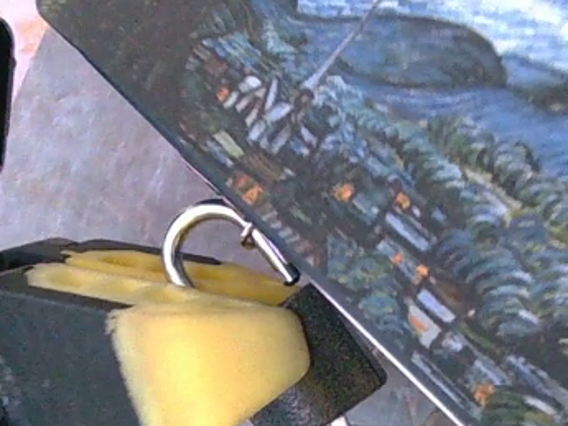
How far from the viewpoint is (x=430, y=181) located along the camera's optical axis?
0.091m

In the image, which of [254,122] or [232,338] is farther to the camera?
[232,338]

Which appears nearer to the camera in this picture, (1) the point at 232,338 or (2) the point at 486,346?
(2) the point at 486,346

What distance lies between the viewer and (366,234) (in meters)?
0.094

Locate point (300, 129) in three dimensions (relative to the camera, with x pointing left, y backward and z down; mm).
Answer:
(-3, -102, -13)

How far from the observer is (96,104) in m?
0.440

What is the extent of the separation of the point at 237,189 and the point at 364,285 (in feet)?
0.094

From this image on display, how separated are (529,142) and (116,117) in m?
0.361

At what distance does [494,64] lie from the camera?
0.297 ft

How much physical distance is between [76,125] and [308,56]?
37.8cm

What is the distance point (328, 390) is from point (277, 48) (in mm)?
73

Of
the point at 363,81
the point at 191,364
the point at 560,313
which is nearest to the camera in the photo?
the point at 560,313

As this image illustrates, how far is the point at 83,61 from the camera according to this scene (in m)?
0.474

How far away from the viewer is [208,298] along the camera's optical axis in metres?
0.140

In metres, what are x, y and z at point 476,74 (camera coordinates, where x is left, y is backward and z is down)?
(-0.028, -0.092, -0.020)

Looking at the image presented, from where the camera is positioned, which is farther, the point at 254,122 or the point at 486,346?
the point at 254,122

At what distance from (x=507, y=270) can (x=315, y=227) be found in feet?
0.099

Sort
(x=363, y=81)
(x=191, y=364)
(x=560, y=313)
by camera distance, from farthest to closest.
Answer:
1. (x=191, y=364)
2. (x=363, y=81)
3. (x=560, y=313)

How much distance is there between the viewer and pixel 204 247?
31.1cm

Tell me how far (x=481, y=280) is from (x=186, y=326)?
0.213ft

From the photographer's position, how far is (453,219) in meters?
0.087

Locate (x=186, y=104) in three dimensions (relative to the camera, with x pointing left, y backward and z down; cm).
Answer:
(1.7, -11.6, -1.9)

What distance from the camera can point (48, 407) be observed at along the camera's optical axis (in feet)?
0.439
